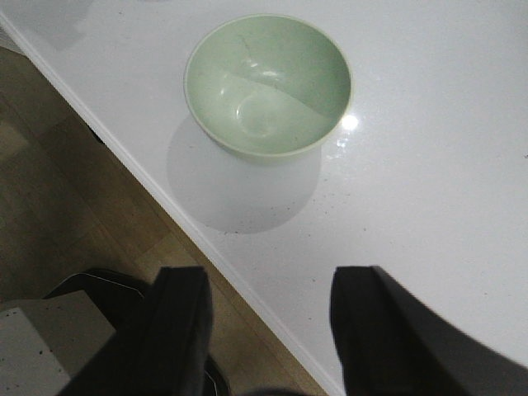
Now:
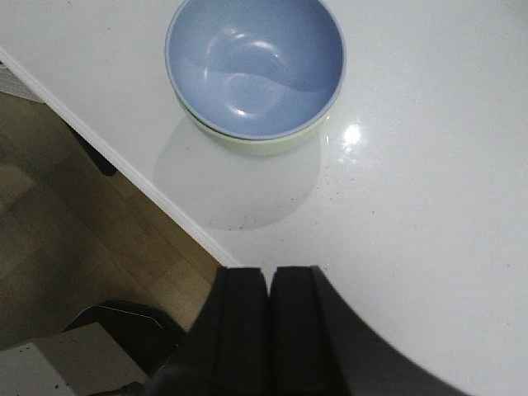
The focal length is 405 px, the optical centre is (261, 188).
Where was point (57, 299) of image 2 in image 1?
[43, 262]
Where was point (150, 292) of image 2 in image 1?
[136, 263]
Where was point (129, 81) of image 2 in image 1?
[138, 71]
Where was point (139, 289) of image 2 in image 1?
[126, 259]
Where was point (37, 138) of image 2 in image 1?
[33, 97]
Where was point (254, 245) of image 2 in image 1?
[248, 250]
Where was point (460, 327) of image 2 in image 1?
hidden
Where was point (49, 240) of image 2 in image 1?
[39, 202]
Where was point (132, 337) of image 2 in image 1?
[116, 306]
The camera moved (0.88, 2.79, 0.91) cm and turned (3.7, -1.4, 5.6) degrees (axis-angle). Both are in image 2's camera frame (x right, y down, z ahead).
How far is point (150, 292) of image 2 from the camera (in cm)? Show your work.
Match in image 1: (136, 263)
Lens distortion: small
Corrected for the turn = (136, 263) rotated by (-3.7, 1.4, -5.6) degrees = (154, 301)
Disparity in y = 301 - 292 = 9 px, too small to triangulate
Depth ≈ 108.5 cm
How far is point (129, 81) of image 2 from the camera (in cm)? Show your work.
Match in image 1: (138, 71)
Lens distortion: small
Corrected for the turn = (138, 71) rotated by (-3.7, 1.4, -5.6) degrees = (141, 111)
Disparity in y = 111 - 81 = 30 px
Pixels from centre = 111 - 188 = -77 px
Depth = (focal length · move down - pixels from centre · move ahead) / disparity = (405 · 2.79 - (-77) · 0.91) / 30 = (1129.95 - (-70.07)) / 30 = 1200.02 / 30 = 40.0 cm
